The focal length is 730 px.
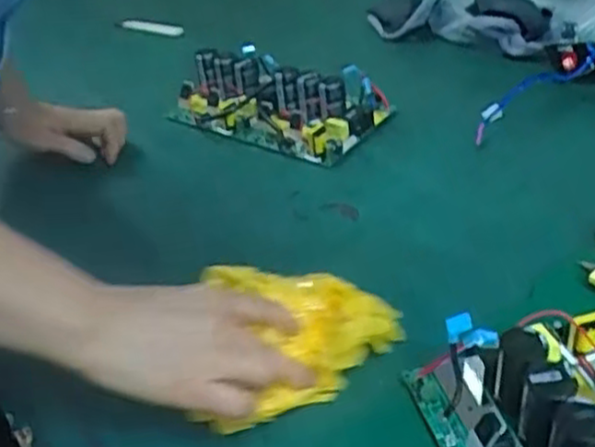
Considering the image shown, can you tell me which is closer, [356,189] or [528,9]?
[356,189]

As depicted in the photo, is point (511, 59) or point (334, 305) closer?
point (334, 305)

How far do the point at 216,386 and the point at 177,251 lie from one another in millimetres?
437

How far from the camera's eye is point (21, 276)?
405 mm

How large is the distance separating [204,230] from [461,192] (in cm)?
27.1

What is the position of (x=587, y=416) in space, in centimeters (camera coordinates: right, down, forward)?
(15.9, 10.5, 40.1)

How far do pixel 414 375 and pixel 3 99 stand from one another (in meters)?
0.488

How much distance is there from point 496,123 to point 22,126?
0.504m

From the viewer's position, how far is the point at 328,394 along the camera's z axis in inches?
19.76

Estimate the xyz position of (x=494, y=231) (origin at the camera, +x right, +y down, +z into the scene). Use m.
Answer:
(0.171, 0.007, 0.635)

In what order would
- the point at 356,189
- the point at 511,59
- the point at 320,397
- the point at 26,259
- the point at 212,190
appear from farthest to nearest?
the point at 511,59 → the point at 212,190 → the point at 356,189 → the point at 320,397 → the point at 26,259

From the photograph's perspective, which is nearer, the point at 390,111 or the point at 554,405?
the point at 554,405

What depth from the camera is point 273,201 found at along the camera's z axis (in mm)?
739

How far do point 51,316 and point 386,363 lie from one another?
23.6 cm

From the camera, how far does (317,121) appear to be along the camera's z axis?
31.96 inches

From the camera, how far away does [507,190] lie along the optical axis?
675mm

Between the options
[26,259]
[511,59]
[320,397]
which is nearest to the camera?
[26,259]

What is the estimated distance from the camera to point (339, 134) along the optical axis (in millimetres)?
780

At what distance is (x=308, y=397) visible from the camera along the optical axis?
1.635 ft

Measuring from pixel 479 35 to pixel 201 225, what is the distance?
46.8 cm

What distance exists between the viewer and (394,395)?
1.626 ft

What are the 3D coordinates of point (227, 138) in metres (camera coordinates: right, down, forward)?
(-0.081, -0.097, 0.830)

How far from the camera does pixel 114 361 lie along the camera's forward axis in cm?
42.7
